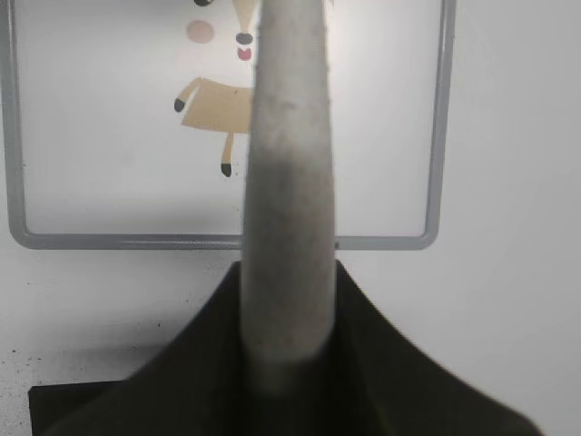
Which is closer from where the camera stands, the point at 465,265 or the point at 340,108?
the point at 340,108

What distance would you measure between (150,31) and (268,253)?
17.6cm

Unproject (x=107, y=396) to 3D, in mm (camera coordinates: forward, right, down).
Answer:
(64, -27, 28)

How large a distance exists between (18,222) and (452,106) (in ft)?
0.767

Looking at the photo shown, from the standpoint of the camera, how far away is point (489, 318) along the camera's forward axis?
0.270 metres

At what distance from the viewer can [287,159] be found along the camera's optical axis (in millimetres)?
81

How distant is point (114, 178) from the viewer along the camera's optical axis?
8.92 inches

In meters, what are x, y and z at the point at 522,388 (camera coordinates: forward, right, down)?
(0.281, 0.144, 0.117)

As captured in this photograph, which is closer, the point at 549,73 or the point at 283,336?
the point at 283,336

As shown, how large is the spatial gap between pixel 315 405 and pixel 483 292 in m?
0.212

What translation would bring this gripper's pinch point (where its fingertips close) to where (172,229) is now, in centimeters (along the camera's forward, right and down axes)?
(11.3, -6.1, -1.1)

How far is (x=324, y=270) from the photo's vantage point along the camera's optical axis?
86mm

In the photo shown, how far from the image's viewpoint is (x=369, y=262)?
25.6 cm

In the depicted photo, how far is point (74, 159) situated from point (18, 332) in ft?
0.326

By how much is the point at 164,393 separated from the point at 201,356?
0.011 metres

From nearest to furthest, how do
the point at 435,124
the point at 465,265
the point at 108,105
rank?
the point at 108,105, the point at 435,124, the point at 465,265

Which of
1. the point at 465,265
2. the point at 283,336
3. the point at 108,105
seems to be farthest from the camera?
the point at 465,265

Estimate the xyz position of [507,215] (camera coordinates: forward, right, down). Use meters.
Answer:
(0.261, 0.125, 0.008)

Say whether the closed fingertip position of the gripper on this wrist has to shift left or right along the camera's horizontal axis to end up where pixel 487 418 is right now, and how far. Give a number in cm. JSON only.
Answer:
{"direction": "right", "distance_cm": 2.6}

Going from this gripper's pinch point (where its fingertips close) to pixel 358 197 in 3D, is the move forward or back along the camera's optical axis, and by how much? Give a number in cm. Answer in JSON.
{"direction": "forward", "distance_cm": 12.2}

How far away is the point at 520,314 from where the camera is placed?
0.272 metres

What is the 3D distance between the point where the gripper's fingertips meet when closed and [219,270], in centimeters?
13.2

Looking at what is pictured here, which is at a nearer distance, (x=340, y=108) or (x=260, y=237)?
(x=260, y=237)

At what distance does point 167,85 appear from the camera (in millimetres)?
222

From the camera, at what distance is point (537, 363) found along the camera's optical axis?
0.915ft

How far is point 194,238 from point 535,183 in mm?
196

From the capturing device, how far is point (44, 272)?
0.772ft
